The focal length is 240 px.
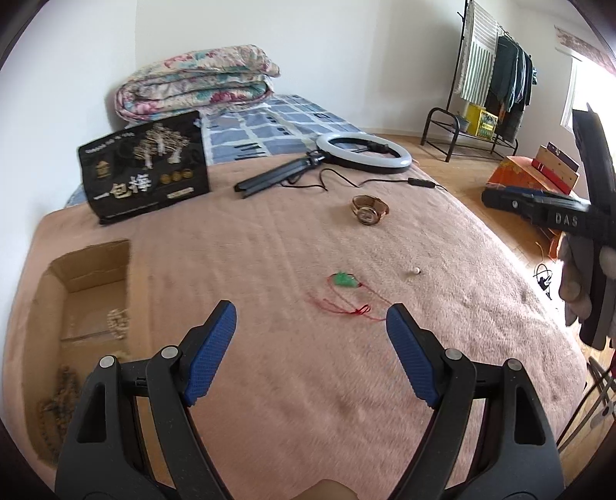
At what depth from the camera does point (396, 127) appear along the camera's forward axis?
179.9 cm

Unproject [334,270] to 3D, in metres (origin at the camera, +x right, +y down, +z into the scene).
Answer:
(0.031, 0.033, 0.289)

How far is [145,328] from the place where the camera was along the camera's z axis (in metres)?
0.188

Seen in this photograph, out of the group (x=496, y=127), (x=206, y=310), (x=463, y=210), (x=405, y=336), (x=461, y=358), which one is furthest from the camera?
(x=496, y=127)

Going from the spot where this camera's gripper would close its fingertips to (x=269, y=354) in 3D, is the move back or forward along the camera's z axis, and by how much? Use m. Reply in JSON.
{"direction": "forward", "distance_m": 0.075}

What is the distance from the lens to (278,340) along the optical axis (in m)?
0.217

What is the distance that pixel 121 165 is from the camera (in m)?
0.281

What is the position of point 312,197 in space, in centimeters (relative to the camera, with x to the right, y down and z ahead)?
(0.5, -7.7, 40.4)

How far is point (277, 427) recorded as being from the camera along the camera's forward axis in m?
0.155

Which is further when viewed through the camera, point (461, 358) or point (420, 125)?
point (420, 125)

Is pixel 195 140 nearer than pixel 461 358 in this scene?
No

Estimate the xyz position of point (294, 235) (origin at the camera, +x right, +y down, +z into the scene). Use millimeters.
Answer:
(-20, -10, 330)

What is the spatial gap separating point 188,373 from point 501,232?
4.498 ft

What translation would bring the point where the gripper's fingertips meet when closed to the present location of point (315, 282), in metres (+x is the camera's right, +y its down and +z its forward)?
(0.008, 0.012, 0.143)

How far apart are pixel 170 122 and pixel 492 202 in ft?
1.425

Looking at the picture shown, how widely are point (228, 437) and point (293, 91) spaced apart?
167.2cm

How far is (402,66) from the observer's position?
54.74 inches

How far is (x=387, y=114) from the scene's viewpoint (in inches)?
66.19

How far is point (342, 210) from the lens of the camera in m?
0.383

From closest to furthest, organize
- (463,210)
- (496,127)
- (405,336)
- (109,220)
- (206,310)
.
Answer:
(405,336) < (206,310) < (109,220) < (463,210) < (496,127)

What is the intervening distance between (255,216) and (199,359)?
299 millimetres

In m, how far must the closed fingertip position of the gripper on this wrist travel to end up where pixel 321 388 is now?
0.111

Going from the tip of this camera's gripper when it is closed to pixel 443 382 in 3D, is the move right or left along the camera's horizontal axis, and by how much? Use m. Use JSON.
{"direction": "right", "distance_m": 0.044}

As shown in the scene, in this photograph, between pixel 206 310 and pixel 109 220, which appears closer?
pixel 206 310

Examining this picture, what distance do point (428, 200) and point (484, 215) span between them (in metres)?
0.932

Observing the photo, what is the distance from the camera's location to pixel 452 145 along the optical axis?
145.8 cm

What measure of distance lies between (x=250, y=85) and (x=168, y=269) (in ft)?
3.181
